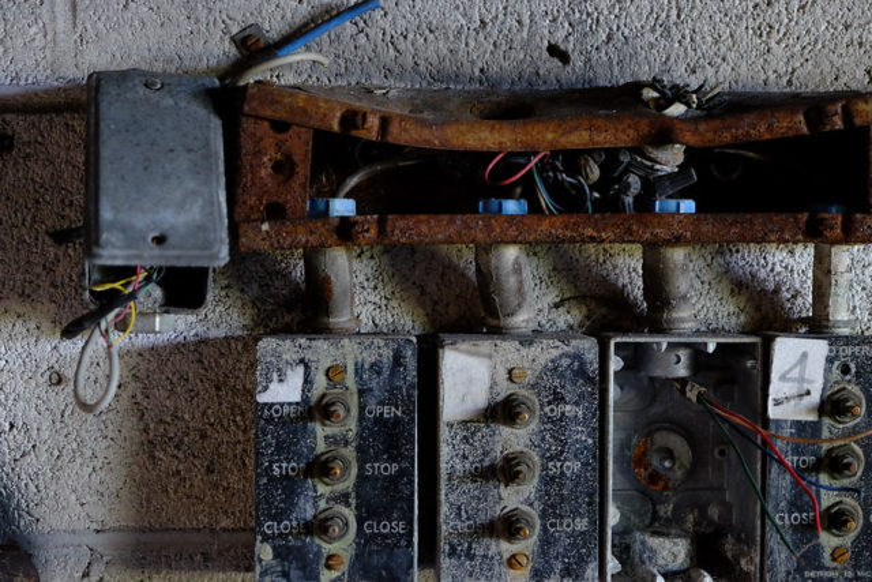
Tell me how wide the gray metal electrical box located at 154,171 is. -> 9.0 cm.
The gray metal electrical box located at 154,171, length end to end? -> 13.0 cm.
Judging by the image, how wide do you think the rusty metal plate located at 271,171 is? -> 4.8 cm.
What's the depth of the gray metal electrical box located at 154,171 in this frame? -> 68.9 cm.
